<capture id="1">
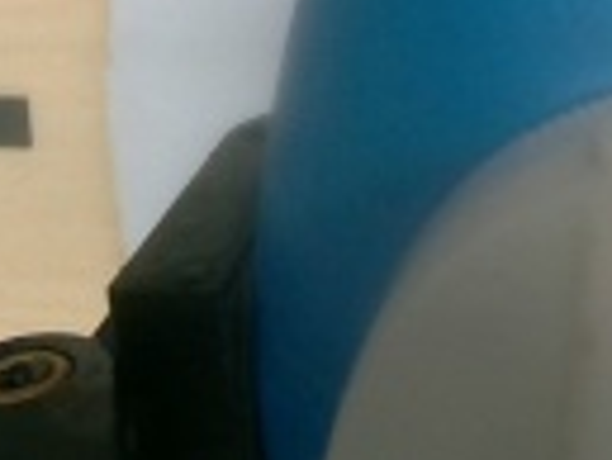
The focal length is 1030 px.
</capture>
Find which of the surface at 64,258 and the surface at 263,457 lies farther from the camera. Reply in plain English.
My answer is the surface at 64,258.
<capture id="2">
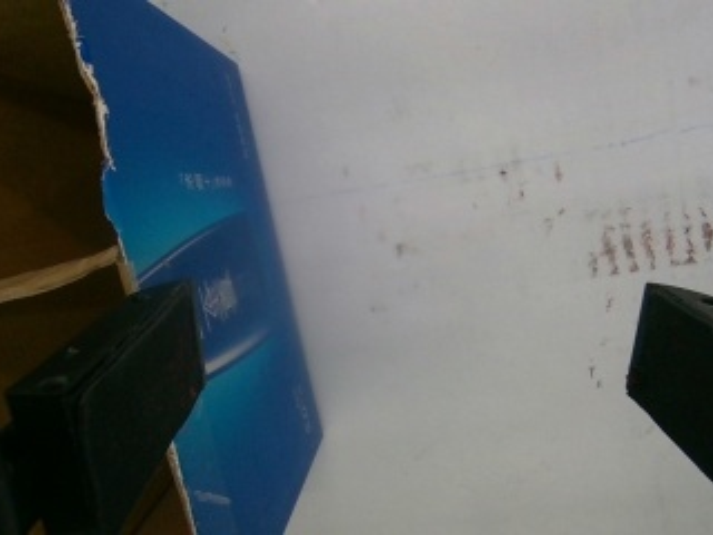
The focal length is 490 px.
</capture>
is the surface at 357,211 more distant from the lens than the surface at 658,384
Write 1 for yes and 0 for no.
1
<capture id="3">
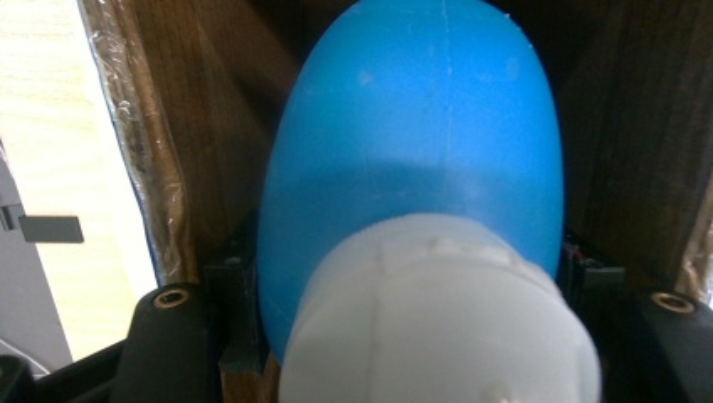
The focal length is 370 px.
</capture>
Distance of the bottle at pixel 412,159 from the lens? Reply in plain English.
Roughly 3.0 inches.
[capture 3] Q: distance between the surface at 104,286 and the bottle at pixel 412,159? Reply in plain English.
Around 12.0 inches.
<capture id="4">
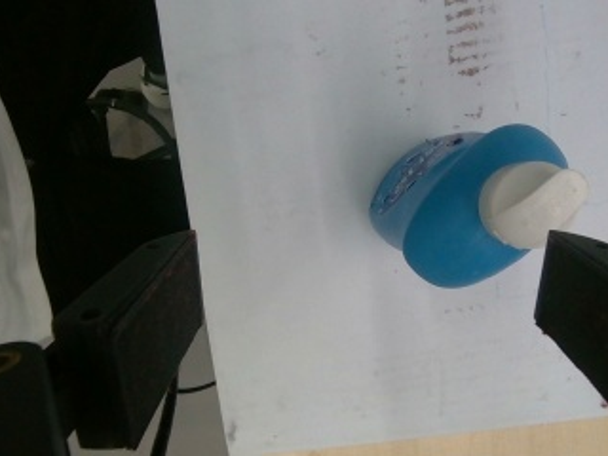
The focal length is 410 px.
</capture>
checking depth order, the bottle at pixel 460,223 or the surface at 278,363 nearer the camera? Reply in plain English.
That would be the bottle at pixel 460,223.
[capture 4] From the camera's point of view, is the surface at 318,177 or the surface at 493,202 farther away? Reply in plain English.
My answer is the surface at 318,177.
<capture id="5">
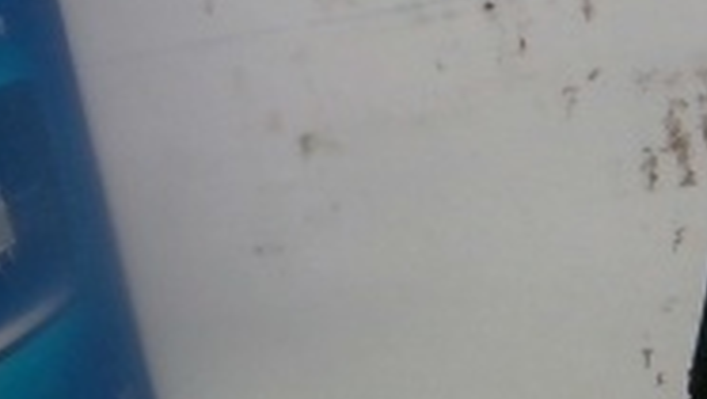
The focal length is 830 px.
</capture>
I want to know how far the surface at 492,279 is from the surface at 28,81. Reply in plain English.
Around 6.8 inches.
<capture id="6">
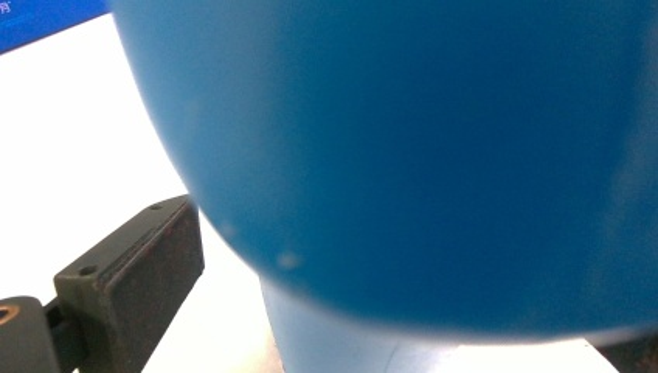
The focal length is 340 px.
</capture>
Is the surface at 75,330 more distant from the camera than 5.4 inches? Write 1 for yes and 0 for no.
0
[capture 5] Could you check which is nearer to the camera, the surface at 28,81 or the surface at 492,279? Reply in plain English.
The surface at 28,81 is closer to the camera.
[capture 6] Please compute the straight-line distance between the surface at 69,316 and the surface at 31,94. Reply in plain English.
Somewhere around 10.5 inches.
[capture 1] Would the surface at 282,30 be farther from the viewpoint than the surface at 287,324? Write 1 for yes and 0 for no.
1
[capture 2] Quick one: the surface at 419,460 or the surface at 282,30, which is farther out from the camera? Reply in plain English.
It would be the surface at 419,460.
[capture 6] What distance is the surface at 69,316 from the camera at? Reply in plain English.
Approximately 2.4 inches.
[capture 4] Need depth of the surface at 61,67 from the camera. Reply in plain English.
It's roughly 19.1 inches from the lens.
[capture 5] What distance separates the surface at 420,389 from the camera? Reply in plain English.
About 12.3 inches from the camera.
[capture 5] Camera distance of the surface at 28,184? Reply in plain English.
8.7 inches or so.
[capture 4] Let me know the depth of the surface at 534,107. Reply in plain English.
Close to 12.6 inches.
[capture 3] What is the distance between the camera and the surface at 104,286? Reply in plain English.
Its depth is about 11.2 inches.
